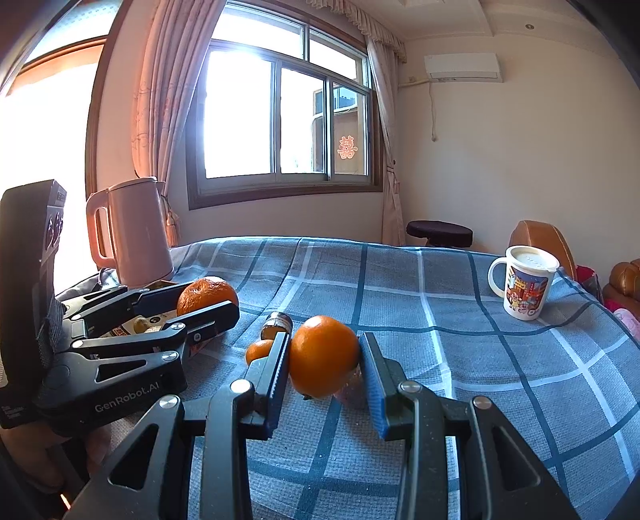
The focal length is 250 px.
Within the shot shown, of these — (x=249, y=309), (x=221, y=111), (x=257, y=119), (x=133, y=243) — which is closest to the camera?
(x=249, y=309)

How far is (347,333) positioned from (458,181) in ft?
8.165

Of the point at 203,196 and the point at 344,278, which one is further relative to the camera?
the point at 203,196

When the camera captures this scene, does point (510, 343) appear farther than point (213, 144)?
No

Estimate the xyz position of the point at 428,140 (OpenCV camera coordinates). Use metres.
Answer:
(1.073, -1.373, 2.063)

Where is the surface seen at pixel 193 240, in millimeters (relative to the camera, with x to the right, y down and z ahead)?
(-672, -181, 1145)

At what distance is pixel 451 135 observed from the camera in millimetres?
1876

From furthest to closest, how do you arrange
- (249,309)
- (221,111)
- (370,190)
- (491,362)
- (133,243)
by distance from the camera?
(370,190), (221,111), (133,243), (249,309), (491,362)

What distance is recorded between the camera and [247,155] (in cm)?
134.3

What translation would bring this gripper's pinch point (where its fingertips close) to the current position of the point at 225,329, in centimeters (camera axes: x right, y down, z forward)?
(-6.2, -0.3, 1.4)

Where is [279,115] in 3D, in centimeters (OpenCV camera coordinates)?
(-28.5, -105.8, 136.2)

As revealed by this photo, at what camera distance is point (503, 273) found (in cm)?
34.4

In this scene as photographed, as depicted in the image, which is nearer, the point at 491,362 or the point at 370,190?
the point at 491,362

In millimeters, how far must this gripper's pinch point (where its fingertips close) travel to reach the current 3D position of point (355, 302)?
242

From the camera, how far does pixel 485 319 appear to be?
303 millimetres

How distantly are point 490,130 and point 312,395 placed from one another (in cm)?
257.3

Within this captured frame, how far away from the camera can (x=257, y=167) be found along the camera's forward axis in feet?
4.675

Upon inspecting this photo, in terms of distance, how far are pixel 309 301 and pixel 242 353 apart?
0.139m

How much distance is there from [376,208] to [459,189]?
873 millimetres

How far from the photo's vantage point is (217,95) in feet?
3.415

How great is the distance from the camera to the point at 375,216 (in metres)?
2.324

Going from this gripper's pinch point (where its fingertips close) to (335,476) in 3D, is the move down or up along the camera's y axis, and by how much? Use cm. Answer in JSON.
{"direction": "down", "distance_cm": 10.0}

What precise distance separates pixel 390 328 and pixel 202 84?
1435mm

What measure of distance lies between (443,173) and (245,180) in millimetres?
1876

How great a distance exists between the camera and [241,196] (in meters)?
1.287

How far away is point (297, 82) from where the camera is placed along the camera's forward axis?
1.403 metres

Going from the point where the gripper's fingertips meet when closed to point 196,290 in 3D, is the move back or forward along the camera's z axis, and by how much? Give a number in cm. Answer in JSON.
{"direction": "forward", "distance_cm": 2.5}
